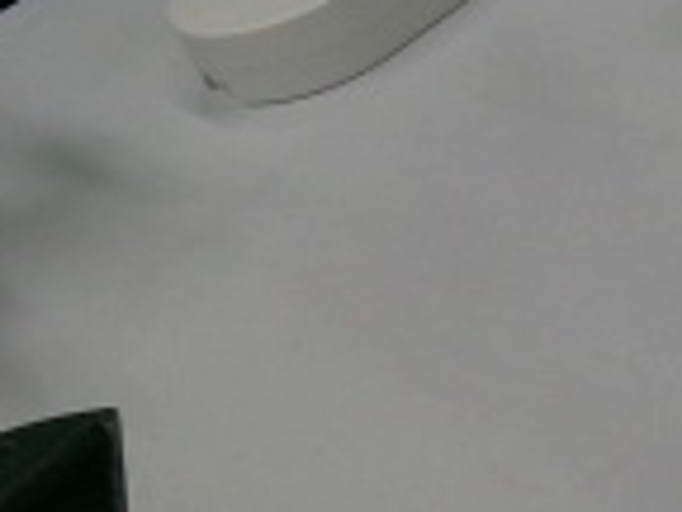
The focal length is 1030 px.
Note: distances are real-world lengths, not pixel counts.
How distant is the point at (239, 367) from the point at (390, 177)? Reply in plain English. The real-world distance between the point at (390, 177) and the point at (239, 367) is approximately 8.0 cm.
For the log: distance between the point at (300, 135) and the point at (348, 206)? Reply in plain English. Straight-line distance, the point at (300, 135) to the point at (348, 206): 5.6 cm.
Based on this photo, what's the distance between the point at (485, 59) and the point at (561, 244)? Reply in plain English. The point at (485, 59) and the point at (561, 244) are 11.1 cm apart.
